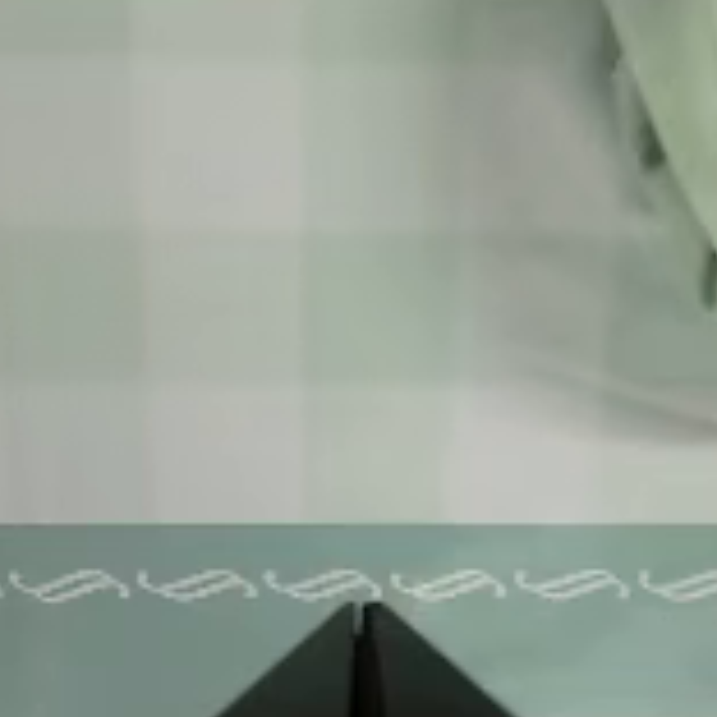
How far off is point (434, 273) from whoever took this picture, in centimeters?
Point (434, 273) sits about 28.1cm away.

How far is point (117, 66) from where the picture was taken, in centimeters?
Its depth is about 26.1cm.

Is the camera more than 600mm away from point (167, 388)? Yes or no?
No.

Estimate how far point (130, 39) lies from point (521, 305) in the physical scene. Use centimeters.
That's roughly 12.0cm.

